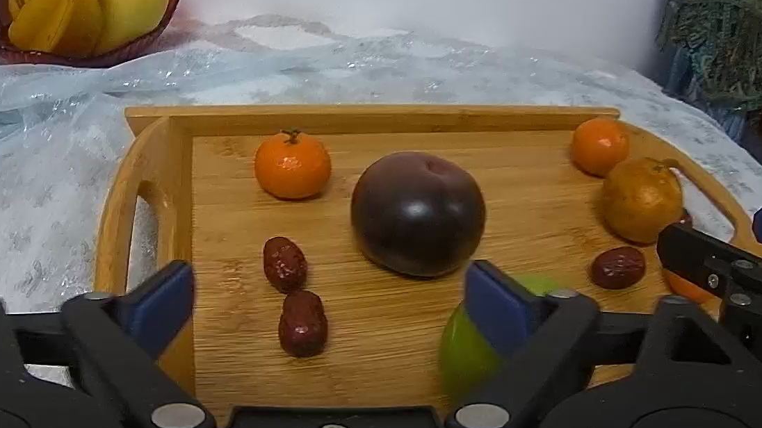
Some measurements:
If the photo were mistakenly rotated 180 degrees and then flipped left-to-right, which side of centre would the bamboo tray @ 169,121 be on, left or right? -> left
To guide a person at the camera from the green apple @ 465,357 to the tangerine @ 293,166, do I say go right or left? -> left
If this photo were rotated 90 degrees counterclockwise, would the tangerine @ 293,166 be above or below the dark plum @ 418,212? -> below
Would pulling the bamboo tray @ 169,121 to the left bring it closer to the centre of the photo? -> no
